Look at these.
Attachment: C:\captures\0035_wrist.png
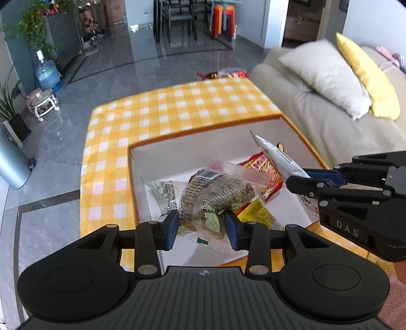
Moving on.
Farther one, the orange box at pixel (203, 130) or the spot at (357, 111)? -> the spot at (357, 111)
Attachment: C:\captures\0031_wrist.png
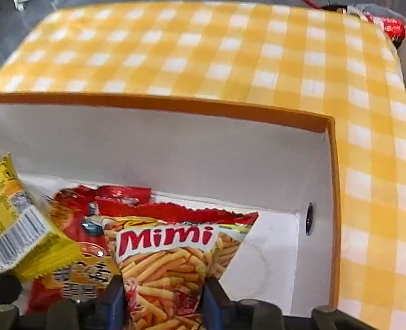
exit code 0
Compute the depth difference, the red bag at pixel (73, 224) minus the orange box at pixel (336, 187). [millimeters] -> ~80 mm
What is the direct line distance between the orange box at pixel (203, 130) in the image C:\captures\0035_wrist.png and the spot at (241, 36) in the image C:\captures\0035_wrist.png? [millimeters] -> ~2724 mm
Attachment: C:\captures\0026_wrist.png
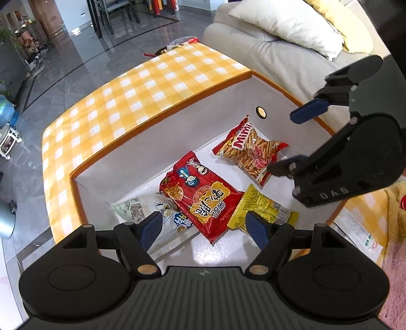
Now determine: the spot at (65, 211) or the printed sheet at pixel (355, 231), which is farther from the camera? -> the spot at (65, 211)
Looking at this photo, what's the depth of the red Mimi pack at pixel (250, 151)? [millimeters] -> ~267 mm
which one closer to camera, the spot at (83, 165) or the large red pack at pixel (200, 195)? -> the spot at (83, 165)
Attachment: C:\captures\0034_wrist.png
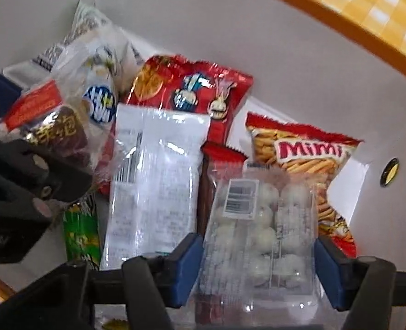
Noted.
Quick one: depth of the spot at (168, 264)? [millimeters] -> ~106 mm
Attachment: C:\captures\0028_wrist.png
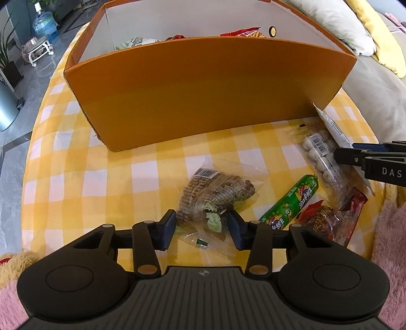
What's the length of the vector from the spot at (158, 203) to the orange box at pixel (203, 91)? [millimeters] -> ~109 mm
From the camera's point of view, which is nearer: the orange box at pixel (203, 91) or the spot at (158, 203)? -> the orange box at pixel (203, 91)
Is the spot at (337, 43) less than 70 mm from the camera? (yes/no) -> no
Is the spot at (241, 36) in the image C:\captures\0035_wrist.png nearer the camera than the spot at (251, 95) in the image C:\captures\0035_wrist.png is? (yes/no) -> no
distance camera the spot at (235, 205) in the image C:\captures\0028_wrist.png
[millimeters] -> ~147 mm
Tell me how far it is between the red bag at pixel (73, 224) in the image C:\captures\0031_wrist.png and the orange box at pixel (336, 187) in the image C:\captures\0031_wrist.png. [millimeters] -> ~190 mm
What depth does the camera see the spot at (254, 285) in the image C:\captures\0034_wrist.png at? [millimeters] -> ~127 mm
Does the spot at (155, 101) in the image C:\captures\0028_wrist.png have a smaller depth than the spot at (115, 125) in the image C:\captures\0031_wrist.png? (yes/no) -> yes
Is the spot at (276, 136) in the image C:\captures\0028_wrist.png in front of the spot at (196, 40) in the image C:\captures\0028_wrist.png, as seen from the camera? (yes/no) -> no
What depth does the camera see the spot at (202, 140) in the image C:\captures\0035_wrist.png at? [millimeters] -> ~329 mm
